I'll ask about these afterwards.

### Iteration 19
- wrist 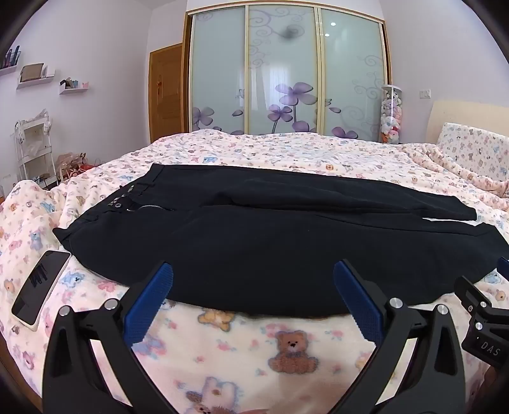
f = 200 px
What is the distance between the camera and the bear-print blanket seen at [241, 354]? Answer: 107 millimetres
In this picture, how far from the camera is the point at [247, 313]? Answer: 142 millimetres
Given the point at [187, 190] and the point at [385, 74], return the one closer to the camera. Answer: the point at [187, 190]
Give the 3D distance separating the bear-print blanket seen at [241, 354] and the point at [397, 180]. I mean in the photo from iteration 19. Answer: 595 millimetres

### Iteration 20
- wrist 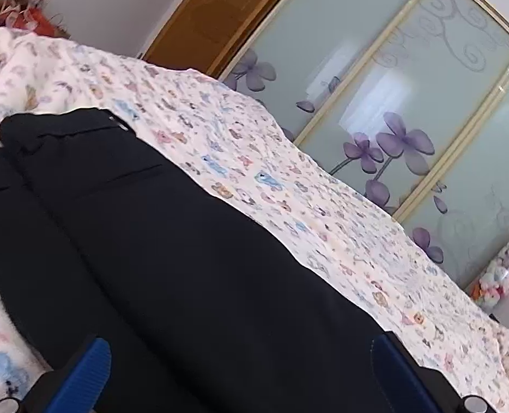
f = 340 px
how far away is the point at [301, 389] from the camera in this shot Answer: 195 millimetres
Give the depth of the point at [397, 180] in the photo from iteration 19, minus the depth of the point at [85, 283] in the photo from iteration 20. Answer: 311 millimetres
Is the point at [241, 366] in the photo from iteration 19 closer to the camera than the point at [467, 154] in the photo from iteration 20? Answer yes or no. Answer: yes
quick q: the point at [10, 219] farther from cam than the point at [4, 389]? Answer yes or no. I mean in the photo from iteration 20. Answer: yes
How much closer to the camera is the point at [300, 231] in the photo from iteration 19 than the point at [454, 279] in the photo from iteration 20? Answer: 1798 millimetres
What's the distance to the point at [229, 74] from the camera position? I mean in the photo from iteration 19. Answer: 1858 millimetres
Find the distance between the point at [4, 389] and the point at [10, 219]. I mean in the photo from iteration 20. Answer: 100 millimetres
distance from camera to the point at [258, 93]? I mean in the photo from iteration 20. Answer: 2246 millimetres
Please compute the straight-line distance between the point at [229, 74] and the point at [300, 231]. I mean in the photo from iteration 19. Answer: 2276 millimetres
